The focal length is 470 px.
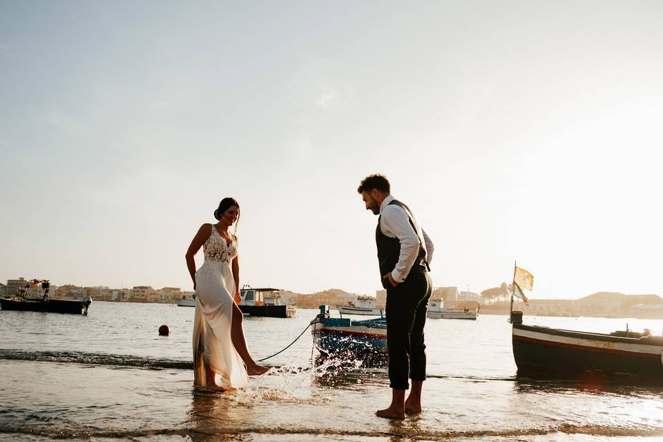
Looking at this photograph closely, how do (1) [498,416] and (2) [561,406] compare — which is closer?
(1) [498,416]

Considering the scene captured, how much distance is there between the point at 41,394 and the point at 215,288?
2.15 metres

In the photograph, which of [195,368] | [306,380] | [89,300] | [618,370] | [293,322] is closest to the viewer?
[195,368]

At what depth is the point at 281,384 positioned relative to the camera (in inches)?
274

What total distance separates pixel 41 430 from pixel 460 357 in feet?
59.7

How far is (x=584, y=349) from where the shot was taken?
11.2m

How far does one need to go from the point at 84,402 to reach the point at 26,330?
25444mm

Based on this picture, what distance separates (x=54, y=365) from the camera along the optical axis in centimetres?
800

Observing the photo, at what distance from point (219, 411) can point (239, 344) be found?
145cm

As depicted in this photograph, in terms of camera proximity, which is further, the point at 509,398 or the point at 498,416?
the point at 509,398

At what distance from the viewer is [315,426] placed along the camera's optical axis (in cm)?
396

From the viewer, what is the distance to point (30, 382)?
19.7 feet

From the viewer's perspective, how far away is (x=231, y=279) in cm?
601

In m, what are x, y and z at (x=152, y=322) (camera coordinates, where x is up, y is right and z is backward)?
(-10.22, -17.99, -46.97)

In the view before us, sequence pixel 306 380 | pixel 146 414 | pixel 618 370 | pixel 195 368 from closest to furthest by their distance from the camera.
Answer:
1. pixel 146 414
2. pixel 195 368
3. pixel 306 380
4. pixel 618 370

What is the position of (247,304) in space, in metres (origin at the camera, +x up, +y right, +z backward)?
(-12.73, -12.83, -71.56)

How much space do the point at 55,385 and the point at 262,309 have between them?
222 ft

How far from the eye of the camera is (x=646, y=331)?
11227 mm

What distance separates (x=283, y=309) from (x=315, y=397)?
230 feet

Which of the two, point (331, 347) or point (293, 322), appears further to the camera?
point (293, 322)

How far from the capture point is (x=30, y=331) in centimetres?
2450

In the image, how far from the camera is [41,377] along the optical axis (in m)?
6.48

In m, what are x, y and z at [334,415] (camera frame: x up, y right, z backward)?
(-1.87, 0.03, -4.50)
